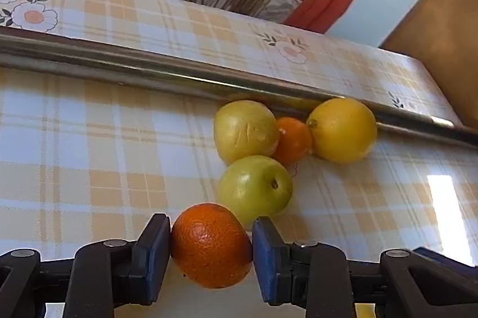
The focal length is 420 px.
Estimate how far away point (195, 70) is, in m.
0.31
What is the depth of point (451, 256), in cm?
34.8
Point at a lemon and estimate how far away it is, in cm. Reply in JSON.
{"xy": [342, 124], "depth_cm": 32.0}
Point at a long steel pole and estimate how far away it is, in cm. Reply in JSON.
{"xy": [62, 58], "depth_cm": 26.7}
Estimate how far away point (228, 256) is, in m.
0.14
